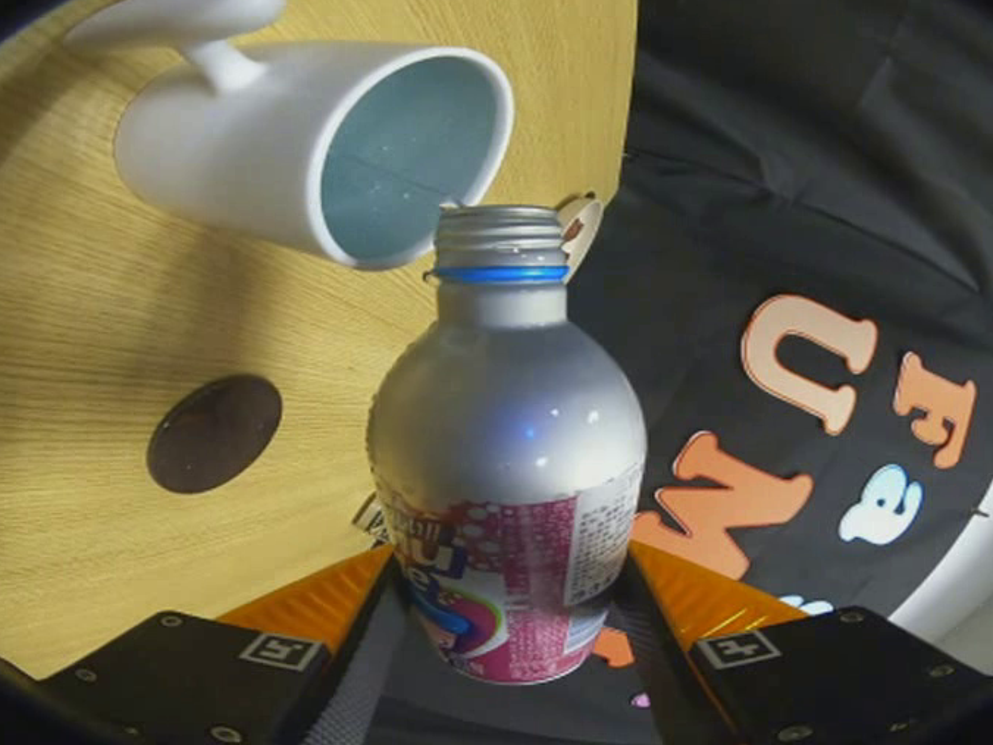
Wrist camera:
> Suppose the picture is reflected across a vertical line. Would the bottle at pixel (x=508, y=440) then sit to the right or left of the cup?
left
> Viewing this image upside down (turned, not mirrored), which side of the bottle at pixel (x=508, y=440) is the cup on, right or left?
right
